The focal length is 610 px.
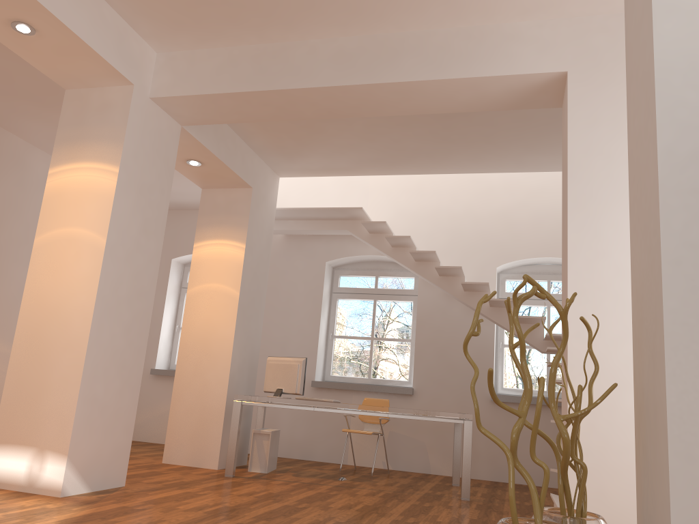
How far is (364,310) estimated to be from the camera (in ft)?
33.6

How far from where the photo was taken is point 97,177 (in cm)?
452

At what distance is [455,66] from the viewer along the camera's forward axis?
4.20 m

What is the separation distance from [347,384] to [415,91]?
4433mm

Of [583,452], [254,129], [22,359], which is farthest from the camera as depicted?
[254,129]

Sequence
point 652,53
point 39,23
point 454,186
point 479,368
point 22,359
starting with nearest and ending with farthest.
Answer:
point 652,53 → point 39,23 → point 22,359 → point 479,368 → point 454,186

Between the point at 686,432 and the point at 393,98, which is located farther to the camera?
the point at 393,98

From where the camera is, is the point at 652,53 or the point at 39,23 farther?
the point at 39,23

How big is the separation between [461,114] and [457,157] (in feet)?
3.24

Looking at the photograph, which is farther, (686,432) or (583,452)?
(583,452)

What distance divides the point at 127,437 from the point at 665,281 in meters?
4.33

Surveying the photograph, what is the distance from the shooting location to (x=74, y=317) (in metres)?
4.27

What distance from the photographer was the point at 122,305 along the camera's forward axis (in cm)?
455

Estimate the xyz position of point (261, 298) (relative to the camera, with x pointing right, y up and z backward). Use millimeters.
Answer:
(-1022, -422, -6999)

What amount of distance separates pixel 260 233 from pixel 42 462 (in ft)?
11.5

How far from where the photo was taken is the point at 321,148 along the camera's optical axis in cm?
651

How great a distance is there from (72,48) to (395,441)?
5589 mm

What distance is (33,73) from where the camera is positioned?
542 cm

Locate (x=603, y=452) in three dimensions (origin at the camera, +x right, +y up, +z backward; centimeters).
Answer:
(142, -106, -339)

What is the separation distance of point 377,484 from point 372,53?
4.05 meters

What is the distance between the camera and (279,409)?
8024mm

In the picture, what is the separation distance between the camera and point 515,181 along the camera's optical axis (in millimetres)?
7944

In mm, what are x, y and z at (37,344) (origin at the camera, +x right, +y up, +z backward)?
(-2211, -589, -4296)
